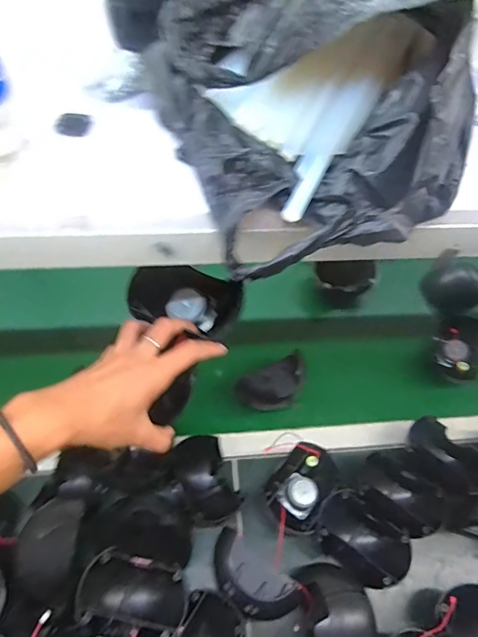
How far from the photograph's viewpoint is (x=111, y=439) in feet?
1.215

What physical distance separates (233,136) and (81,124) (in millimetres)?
139

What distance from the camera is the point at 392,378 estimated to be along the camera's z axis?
888 millimetres

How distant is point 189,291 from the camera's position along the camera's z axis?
0.481 meters

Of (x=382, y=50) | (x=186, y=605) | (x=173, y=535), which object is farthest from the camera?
(x=173, y=535)

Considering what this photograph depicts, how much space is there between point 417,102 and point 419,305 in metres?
0.744

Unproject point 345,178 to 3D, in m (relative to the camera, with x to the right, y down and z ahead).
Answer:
(0.076, -0.100, 0.312)

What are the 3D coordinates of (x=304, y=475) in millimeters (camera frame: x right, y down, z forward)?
(103, 247, 689)

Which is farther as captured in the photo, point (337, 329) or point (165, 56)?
point (337, 329)

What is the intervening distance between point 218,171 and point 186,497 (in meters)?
0.484

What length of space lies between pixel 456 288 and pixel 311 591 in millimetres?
667

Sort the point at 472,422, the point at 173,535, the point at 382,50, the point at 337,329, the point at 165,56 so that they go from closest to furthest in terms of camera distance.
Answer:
the point at 165,56 < the point at 382,50 < the point at 173,535 < the point at 472,422 < the point at 337,329

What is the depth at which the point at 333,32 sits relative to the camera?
31.7cm

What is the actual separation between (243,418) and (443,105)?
71.6cm

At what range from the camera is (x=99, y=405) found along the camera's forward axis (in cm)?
36.2

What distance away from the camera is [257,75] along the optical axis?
32.0cm

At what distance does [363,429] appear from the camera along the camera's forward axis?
769mm

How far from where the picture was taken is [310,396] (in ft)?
2.967

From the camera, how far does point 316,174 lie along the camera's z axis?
0.319 meters

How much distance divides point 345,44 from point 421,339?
593mm

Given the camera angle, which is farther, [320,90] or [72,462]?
[72,462]

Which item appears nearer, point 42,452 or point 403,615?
point 42,452

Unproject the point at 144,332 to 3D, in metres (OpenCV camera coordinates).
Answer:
(-0.094, 0.014, 0.434)
